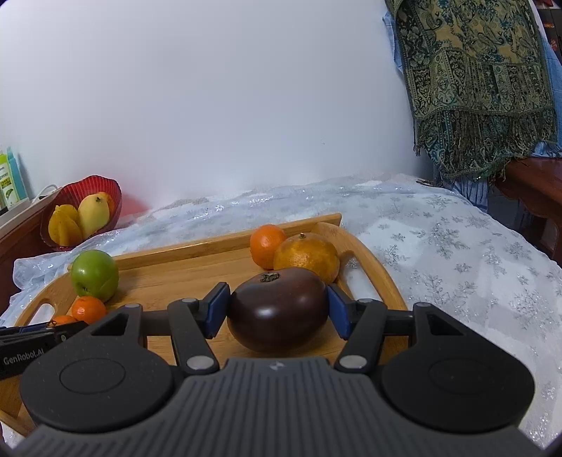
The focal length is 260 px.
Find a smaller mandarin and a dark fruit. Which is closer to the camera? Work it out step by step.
Smaller mandarin: pixel (266, 244), depth ≈ 23.0 cm
Dark fruit: pixel (278, 309), depth ≈ 11.6 cm
Depths: 11.6 < 23.0
Answer: dark fruit
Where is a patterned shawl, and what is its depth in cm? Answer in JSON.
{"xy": [471, 81], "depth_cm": 39.8}
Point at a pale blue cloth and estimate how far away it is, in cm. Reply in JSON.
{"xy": [457, 253], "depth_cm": 23.3}
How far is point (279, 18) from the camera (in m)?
0.443
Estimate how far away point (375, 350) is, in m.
0.063
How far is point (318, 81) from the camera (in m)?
0.515
